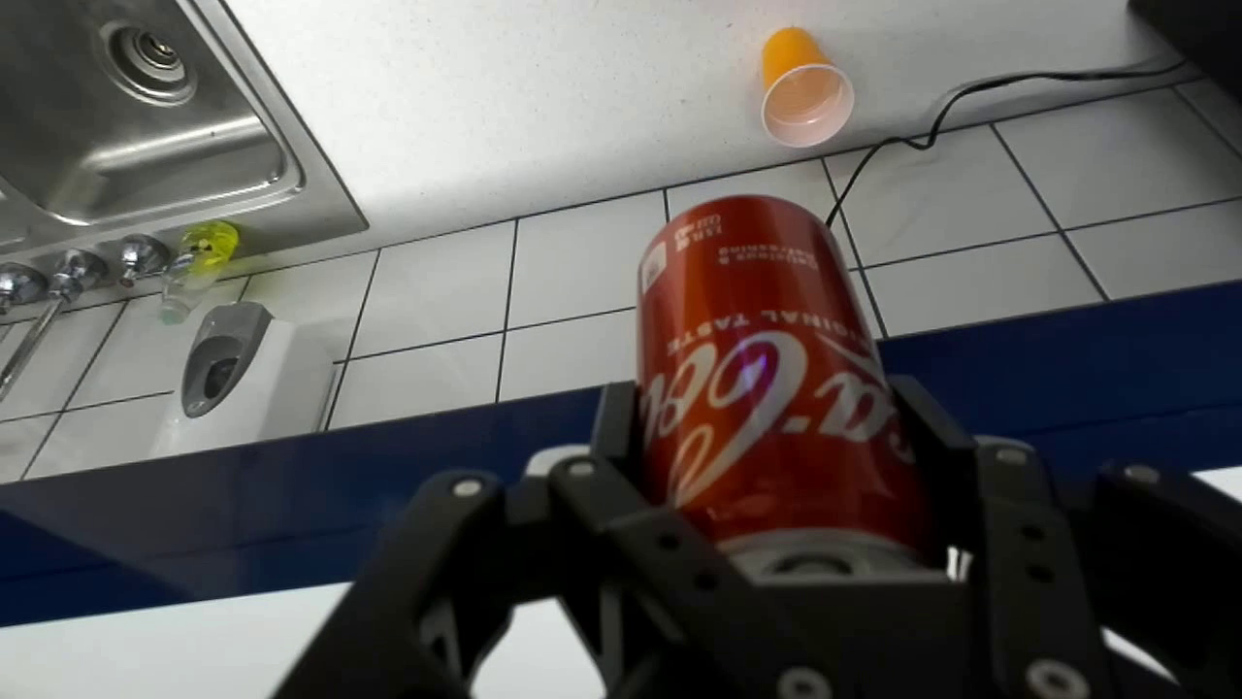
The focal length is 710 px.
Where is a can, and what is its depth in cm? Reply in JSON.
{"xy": [778, 457], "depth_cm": 12.4}
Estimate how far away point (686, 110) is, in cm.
84.4
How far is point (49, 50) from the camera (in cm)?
88.4
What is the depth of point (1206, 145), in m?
0.79
